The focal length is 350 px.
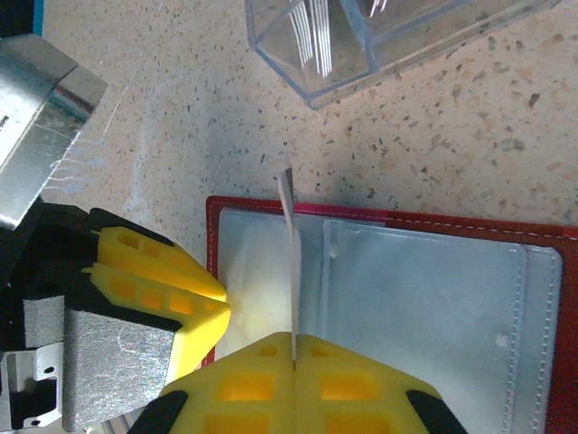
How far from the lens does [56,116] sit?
0.085 m

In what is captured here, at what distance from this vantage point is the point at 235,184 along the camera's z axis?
17.7 cm

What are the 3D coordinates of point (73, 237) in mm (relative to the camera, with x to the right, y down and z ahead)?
(-83, 6, 135)

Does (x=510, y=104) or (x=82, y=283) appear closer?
(x=510, y=104)

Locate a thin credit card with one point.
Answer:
(293, 272)

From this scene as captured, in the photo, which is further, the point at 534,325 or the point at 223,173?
the point at 223,173

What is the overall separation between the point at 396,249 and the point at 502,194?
3.5cm

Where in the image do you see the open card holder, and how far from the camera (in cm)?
(488, 308), 9.9 cm

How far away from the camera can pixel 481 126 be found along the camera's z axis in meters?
0.099

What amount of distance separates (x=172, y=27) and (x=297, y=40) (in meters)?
0.112

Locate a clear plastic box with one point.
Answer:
(397, 46)

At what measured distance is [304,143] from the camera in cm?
14.5

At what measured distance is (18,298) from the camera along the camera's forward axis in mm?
109

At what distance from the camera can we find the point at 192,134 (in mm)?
203

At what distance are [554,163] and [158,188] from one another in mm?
211

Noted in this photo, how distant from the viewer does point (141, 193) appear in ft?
0.822

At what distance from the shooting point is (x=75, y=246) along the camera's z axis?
13.6cm

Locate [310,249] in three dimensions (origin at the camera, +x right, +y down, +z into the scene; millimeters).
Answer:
(8, 11, 137)

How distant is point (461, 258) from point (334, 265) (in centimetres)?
4.5
